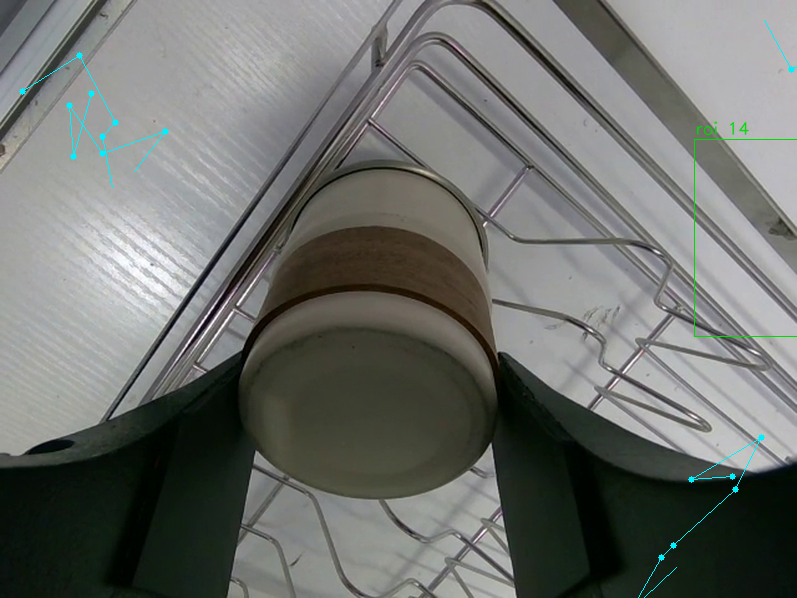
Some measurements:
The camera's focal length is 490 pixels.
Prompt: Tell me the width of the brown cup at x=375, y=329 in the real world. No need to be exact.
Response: Width-wise, the brown cup at x=375, y=329 comes in at 58 millimeters.

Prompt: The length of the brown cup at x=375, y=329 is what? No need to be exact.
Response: The estimated length of the brown cup at x=375, y=329 is 103 millimeters.

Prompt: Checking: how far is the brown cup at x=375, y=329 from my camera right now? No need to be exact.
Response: Relative to the camera, the brown cup at x=375, y=329 sits at a depth of 102 millimeters.

